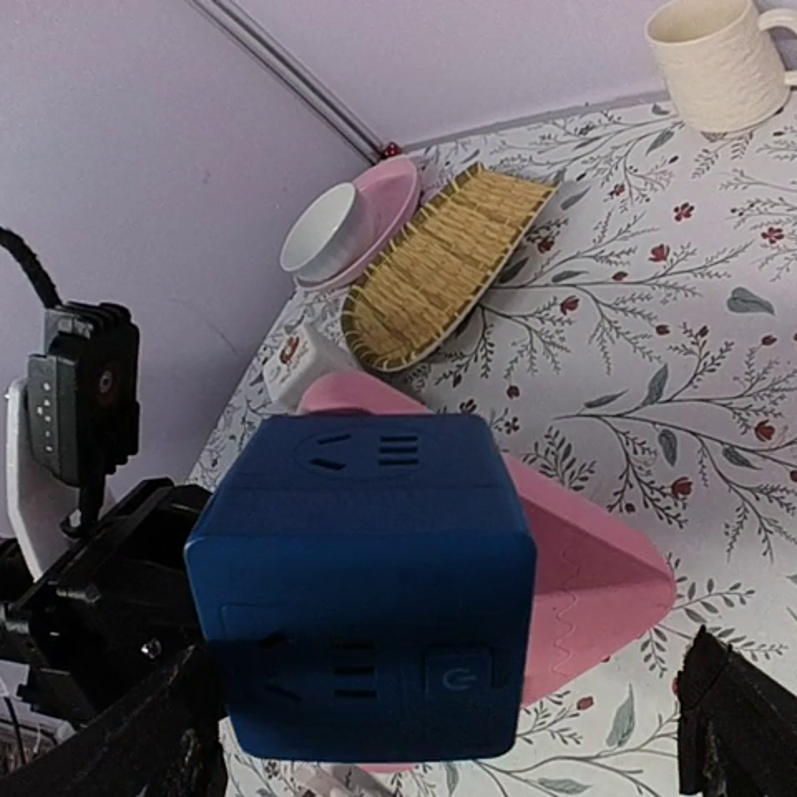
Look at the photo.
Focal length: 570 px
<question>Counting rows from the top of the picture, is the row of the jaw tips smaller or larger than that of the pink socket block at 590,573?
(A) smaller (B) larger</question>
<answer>B</answer>
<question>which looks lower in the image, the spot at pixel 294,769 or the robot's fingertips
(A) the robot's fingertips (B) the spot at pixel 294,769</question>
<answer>B</answer>
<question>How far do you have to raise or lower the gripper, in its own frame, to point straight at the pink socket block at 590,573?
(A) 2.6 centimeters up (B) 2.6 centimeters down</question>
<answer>B</answer>
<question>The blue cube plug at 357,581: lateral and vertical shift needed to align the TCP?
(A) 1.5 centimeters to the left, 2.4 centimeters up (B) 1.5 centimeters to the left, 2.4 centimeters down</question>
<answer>A</answer>
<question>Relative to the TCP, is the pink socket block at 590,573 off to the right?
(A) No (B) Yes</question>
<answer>B</answer>
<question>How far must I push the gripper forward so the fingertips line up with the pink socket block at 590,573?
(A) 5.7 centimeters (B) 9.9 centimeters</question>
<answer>A</answer>
